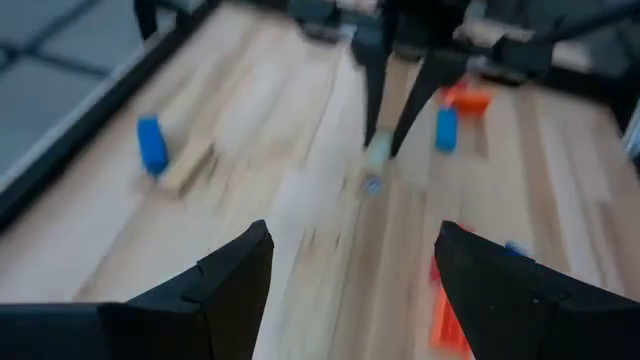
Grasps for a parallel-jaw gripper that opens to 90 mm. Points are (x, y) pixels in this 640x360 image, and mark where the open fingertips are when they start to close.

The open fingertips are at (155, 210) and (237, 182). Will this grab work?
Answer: No

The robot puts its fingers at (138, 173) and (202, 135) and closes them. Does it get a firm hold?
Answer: Yes

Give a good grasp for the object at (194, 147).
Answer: [[132, 148], [203, 172]]

